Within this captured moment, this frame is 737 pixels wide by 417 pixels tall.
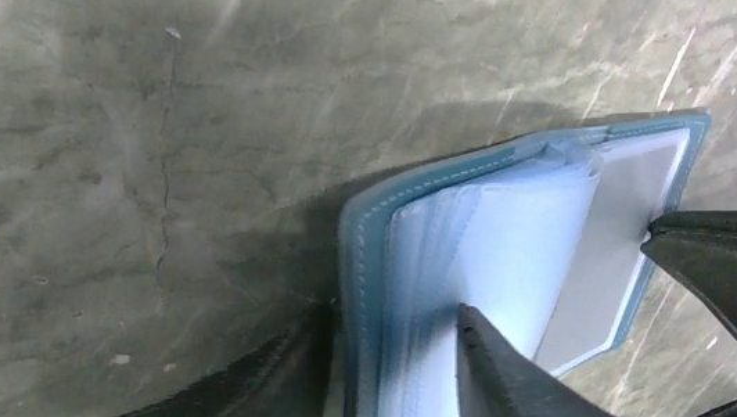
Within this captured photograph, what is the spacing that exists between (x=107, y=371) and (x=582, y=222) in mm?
133

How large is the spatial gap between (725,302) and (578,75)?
0.337 feet

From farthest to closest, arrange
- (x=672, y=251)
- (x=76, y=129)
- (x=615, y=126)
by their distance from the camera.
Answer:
1. (x=672, y=251)
2. (x=615, y=126)
3. (x=76, y=129)

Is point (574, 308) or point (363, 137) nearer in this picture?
point (363, 137)

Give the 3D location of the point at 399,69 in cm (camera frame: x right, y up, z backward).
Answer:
(0.7, 2.9, -12.9)

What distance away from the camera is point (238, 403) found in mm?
91

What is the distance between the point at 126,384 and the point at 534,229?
0.106 meters

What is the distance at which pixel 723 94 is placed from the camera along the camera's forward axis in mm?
203

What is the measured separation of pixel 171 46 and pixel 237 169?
0.027 m

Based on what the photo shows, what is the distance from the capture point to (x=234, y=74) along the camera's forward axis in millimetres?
111

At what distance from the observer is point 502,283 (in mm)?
163

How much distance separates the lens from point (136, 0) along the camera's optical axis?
98mm

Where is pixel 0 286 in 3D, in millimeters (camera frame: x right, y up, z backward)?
(-64, -14, -108)

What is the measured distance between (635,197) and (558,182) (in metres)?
0.059

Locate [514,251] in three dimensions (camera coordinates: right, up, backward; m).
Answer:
(0.040, -0.012, -0.159)

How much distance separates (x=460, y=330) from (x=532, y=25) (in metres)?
0.075

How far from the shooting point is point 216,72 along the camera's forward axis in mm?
109

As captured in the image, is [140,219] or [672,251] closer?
[140,219]

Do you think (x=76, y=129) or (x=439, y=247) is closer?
(x=76, y=129)

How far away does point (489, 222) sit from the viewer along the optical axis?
0.485 ft

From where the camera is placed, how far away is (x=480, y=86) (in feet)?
0.469

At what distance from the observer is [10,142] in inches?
3.87

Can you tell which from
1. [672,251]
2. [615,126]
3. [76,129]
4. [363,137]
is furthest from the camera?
[672,251]
